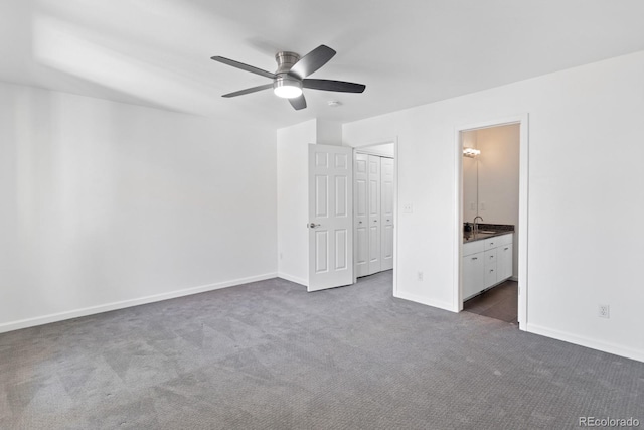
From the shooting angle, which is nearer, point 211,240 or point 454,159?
point 454,159

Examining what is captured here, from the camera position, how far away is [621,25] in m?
2.17

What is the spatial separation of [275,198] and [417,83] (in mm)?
3006

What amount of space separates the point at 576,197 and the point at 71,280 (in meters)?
5.25

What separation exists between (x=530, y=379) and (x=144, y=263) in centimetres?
425

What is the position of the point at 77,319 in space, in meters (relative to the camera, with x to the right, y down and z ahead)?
(-2.73, 1.17, 3.62)

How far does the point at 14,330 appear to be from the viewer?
10.9ft

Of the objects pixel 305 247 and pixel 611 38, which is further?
pixel 305 247

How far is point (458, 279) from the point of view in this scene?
3703 mm

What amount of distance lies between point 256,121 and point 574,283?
14.1ft

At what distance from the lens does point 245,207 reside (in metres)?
5.08

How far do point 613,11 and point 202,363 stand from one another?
12.4 ft

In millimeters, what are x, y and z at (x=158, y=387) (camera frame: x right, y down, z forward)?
(-1161, 1222, 2293)

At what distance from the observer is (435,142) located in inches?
153

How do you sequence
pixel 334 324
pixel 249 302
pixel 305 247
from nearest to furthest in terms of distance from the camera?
1. pixel 334 324
2. pixel 249 302
3. pixel 305 247

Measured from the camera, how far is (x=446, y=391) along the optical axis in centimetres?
220

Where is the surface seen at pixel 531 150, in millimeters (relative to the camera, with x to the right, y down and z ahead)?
(2022, -621, 3111)

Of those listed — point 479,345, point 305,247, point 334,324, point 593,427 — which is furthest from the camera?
point 305,247

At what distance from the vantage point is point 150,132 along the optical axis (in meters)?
4.16

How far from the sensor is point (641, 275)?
2.59 m

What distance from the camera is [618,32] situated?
2254 millimetres

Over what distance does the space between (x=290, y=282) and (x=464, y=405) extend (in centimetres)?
337

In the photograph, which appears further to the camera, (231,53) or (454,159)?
(454,159)
